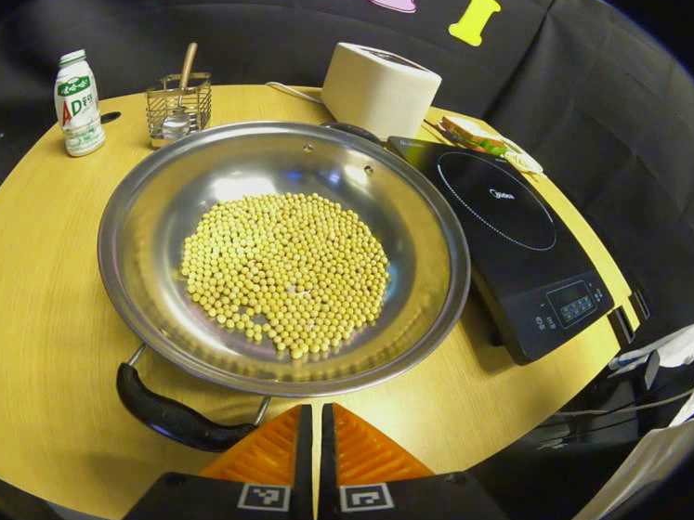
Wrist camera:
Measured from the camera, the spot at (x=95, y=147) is 0.289 m away.
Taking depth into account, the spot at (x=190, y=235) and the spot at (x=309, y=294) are 0.121 m apart.
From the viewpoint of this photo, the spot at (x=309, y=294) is 0.232 m away.
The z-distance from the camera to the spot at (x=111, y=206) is 0.158 m.
